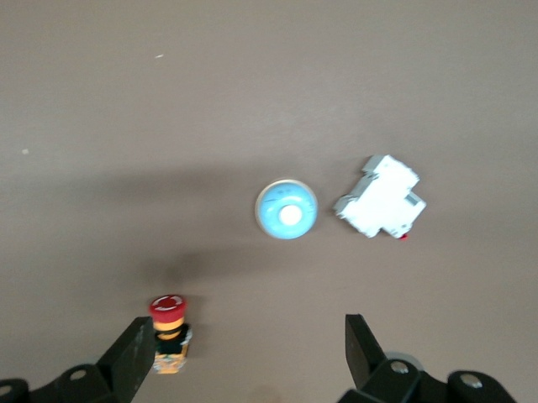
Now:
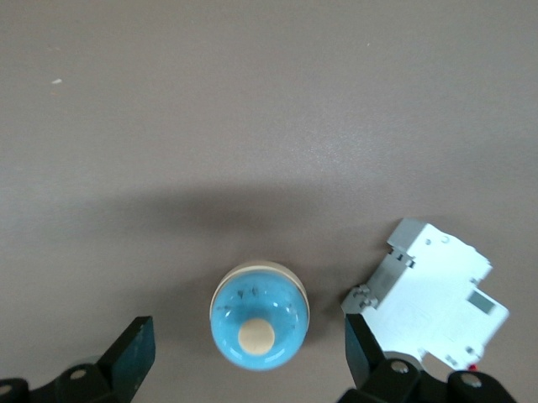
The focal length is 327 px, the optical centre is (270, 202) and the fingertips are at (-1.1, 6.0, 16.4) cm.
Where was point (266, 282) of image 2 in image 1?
[293, 187]
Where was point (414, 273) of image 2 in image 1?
[377, 183]
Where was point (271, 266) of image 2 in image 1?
[293, 181]
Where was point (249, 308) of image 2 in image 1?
[285, 200]
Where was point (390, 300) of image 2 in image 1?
[363, 198]
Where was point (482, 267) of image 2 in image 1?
[415, 179]
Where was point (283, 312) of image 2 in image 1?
[304, 203]
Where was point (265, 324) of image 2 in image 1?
[295, 208]
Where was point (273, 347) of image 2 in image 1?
[299, 222]
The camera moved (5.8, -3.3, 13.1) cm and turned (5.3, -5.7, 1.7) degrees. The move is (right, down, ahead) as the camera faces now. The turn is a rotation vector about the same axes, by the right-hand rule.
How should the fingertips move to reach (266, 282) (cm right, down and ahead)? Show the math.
Match in image 1: (293, 187)
Lens distortion: small
Without the rotation = (293, 187) rotated by (-5.3, 5.7, -1.7) degrees = (326, 216)
Parallax in y = 216 − 282 = -66 px
Pixels from centre = 216 − 202 = 14 px
Depth = (focal length × move down − pixels from centre × move ahead) ÷ parallax = (327 × (-3.3) − 14 × 13.1) ÷ (-66) = (-1079.1 − 183.4) ÷ (-66) = -1262.5 ÷ (-66) = 19.1 cm
Right of the camera = (x − centre x) × depth ÷ focal length = (266 − 270) × 19.1 ÷ 327 = -0.2 cm
Down from the camera = (y − centre y) × depth ÷ focal length = (282 − 202) × 19.1 ÷ 327 = 4.7 cm
Offset = (right, down, depth) − fingertips = (-0.2, 4.7, 19.1) − (-1.1, 6.0, 16.4) = (0.9, -1.3, 2.7) cm
If I closed now, would that point be between the fingertips? no
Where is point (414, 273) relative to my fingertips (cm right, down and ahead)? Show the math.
Match in image 1: (377, 183)
Lens distortion: small
Without the rotation = (377, 183) rotated by (-5.3, 5.7, -1.7) degrees = (414, 209)
Parallax in y = 209 − 273 = -64 px
Pixels from centre = 209 − 202 = 7 px
Depth = (focal length × move down − pixels from centre × move ahead) ÷ parallax = (327 × (-3.3) − 7 × 13.1) ÷ (-64) = (-1079.1 − 91.7) ÷ (-64) = -1170.8 ÷ (-64) = 18.3 cm
Right of the camera = (x − centre x) × depth ÷ focal length = (414 − 270) × 18.3 ÷ 327 = 8.1 cm
Down from the camera = (y − centre y) × depth ÷ focal length = (273 − 202) × 18.3 ÷ 327 = 4.0 cm
Offset = (right, down, depth) − fingertips = (8.1, 4.0, 18.3) − (-1.1, 6.0, 16.4) = (9.2, -2.0, 1.9) cm
If I closed now, would that point be between the fingertips? no
